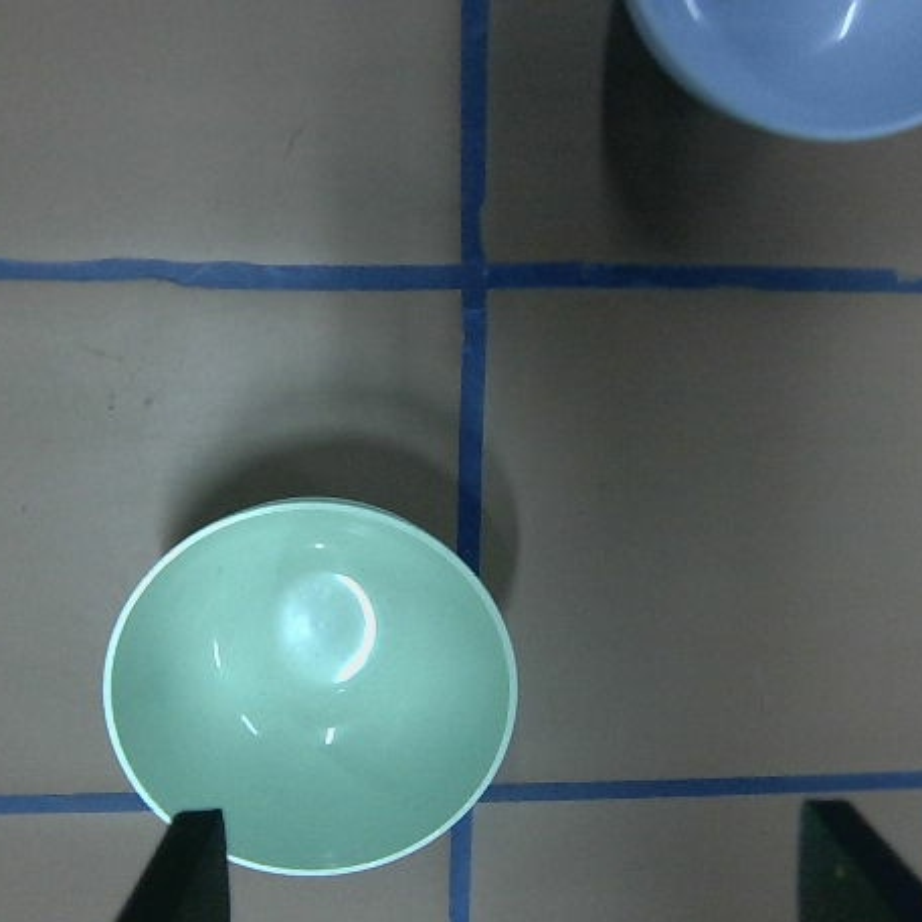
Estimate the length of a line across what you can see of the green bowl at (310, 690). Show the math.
Actual span: about 14.6 cm
Edge pixels: (142, 580), (482, 792)
Apparent span = sqrt((482 - 142)^2 + (792 - 580)^2) = 401 px
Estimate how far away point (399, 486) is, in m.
0.374
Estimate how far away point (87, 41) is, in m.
0.318
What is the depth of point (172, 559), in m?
0.322
